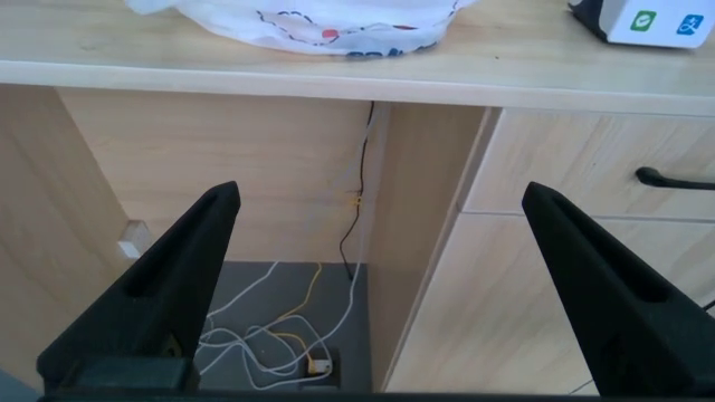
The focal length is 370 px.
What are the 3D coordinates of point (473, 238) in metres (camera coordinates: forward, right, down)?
(0.445, 0.139, 0.036)

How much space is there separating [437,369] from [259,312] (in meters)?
0.598

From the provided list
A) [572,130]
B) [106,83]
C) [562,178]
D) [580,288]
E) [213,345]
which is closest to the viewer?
[580,288]

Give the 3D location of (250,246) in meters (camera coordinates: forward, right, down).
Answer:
(1.185, -0.347, 0.120)

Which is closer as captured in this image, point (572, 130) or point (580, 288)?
point (580, 288)

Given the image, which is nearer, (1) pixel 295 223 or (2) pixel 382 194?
(2) pixel 382 194

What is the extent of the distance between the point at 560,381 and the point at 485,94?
827 millimetres

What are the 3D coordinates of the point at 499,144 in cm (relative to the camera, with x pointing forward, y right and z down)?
(33.2, 12.9, -5.8)

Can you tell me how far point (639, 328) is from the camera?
76 millimetres

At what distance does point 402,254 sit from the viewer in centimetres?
64.6

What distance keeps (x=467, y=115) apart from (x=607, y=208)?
211 millimetres

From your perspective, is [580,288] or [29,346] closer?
[580,288]

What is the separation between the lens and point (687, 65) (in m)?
0.351

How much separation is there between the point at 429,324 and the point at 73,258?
2.730 ft

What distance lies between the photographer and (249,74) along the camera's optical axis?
265mm

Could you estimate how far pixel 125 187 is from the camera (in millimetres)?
982

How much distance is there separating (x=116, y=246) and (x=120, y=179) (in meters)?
0.197

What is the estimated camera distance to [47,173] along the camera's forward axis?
76.9cm

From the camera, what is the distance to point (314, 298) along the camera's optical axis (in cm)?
115.6

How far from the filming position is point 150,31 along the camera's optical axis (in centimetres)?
30.4

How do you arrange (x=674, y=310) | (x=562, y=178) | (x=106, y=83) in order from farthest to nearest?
(x=562, y=178) > (x=106, y=83) > (x=674, y=310)

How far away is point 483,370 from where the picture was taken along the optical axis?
0.767 m

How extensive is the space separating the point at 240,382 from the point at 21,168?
0.720 metres
